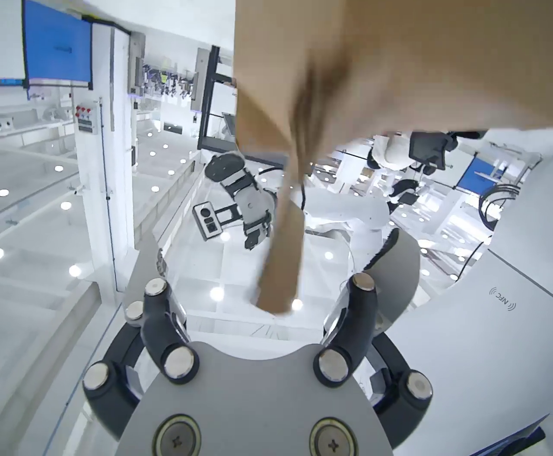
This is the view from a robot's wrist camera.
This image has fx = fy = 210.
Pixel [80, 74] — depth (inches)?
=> 119.0 in
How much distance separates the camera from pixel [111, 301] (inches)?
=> 141.6 in
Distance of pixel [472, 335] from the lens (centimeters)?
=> 28.4 cm
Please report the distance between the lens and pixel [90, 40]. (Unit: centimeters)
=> 301.5 cm
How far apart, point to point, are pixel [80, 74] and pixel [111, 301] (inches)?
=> 145.4 in
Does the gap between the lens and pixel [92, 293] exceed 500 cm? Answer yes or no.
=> No
